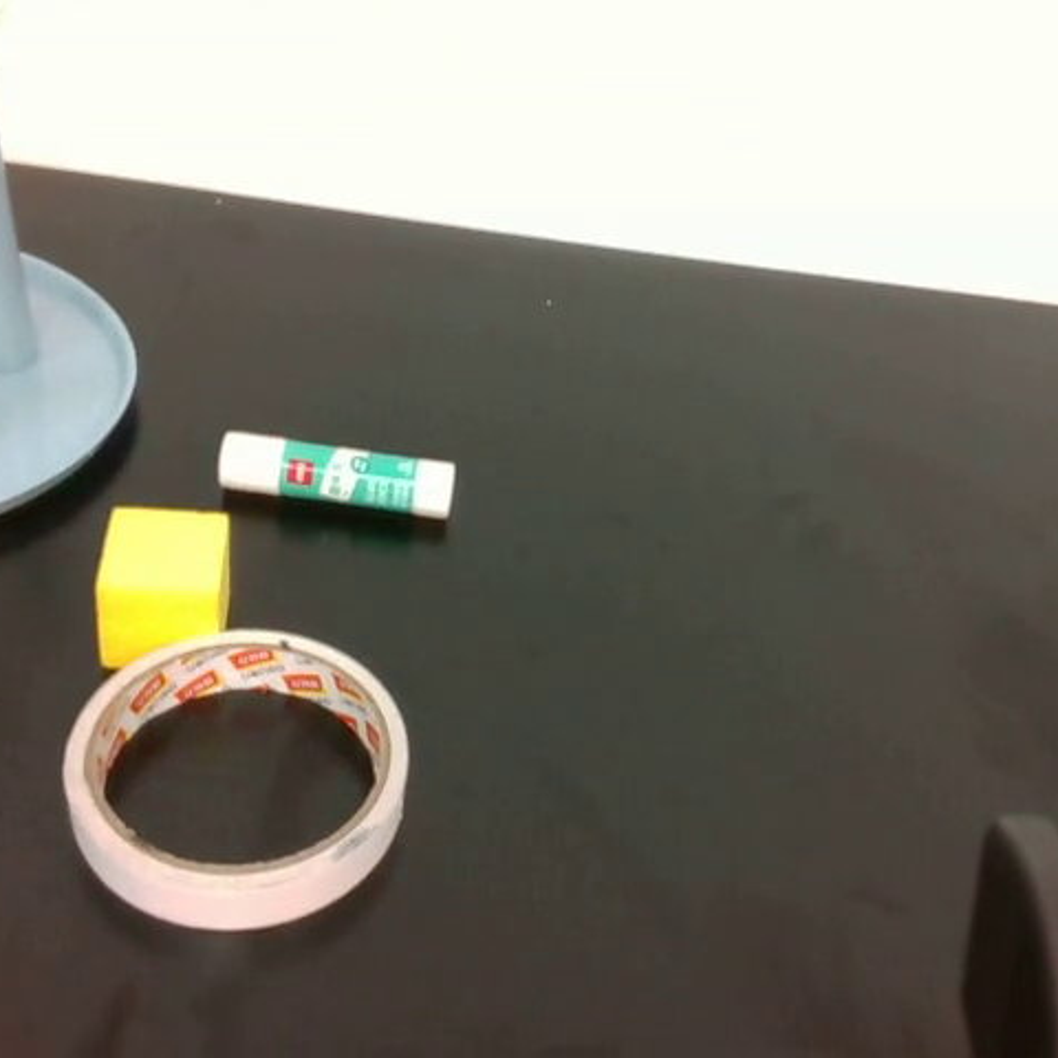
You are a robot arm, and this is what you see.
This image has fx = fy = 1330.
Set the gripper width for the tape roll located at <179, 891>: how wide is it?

About 3.6 in.

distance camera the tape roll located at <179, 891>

About 13.5 in.

